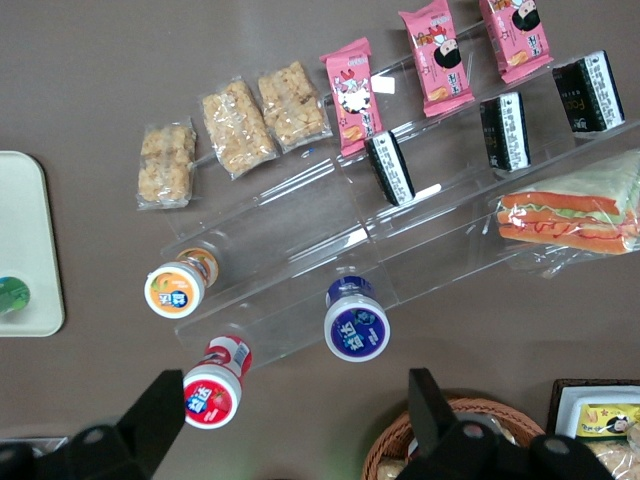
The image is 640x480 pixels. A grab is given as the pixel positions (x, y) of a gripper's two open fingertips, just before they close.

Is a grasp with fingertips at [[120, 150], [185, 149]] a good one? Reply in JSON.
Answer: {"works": false, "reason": "finger_hits_object"}

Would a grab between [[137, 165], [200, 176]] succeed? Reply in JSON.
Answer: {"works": true}

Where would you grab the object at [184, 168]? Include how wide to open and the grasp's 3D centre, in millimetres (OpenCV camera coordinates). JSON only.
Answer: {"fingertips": [[136, 166], [202, 166]], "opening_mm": 86, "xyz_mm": [-200, -96, 494]}

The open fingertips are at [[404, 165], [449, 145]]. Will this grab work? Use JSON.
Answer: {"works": false, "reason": "finger_hits_object"}

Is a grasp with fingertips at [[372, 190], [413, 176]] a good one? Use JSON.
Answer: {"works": true}

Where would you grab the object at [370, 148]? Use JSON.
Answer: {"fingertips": [[366, 178], [410, 159]]}

